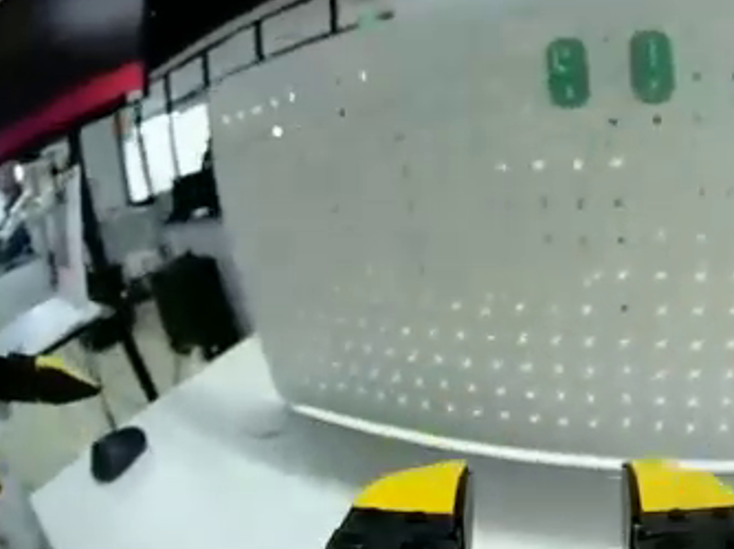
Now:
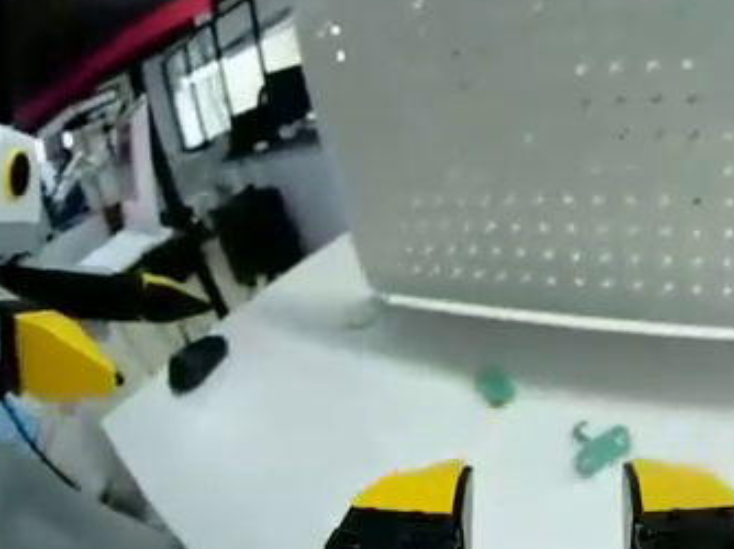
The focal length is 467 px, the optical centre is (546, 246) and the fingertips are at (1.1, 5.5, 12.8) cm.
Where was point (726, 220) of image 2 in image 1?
[649, 327]
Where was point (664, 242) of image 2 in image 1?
[586, 352]
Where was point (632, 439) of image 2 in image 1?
out of view
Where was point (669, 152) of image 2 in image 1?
[588, 262]
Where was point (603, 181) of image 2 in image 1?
[520, 288]
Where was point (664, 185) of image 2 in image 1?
[583, 294]
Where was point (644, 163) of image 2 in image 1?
[563, 270]
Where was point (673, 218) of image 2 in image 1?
[595, 327]
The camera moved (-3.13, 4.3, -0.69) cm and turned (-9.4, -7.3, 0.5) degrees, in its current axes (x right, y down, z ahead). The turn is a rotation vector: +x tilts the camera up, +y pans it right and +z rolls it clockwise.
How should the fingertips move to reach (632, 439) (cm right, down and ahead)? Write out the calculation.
Match in image 1: out of view, so can't triangulate
Depth ≈ 30.3 cm
Right of the camera ≈ 6.0 cm
Down from the camera ≈ 13.5 cm
Offset = (right, down, depth) - fingertips = (6.0, 13.5, 30.3) - (1.1, 5.5, 12.8) = (4.9, 8.0, 17.5) cm
If I closed now, would that point be between the fingertips? no
